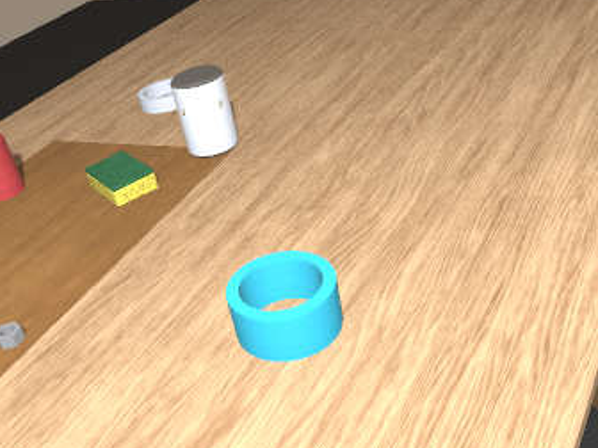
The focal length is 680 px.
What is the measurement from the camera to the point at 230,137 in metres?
0.96

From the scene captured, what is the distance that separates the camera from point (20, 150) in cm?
112.0

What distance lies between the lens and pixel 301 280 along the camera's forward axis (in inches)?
25.54

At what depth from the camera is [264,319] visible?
1.866ft

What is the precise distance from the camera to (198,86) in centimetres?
90.3

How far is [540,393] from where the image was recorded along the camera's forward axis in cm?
52.4

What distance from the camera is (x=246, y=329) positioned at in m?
0.59

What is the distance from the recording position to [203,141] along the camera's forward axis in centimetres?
94.5

